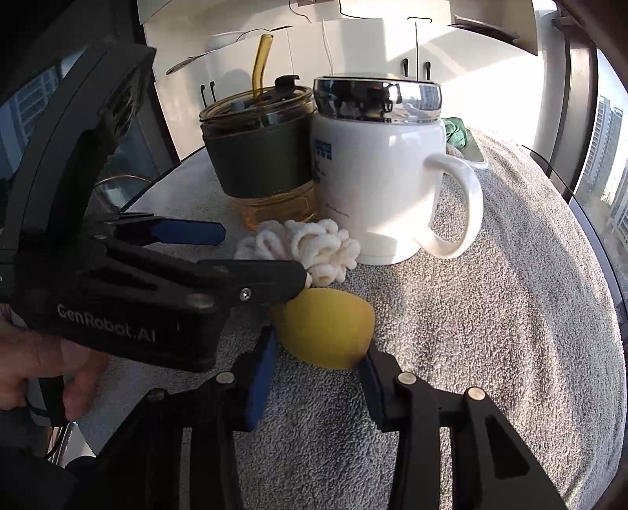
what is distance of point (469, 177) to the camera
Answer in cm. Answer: 9.1 cm.
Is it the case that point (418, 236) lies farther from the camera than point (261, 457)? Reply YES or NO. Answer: YES.
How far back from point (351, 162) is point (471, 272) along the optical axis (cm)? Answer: 3.7 cm.
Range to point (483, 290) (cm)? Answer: 13.8 cm.
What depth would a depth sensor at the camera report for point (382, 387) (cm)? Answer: 7.5 cm.
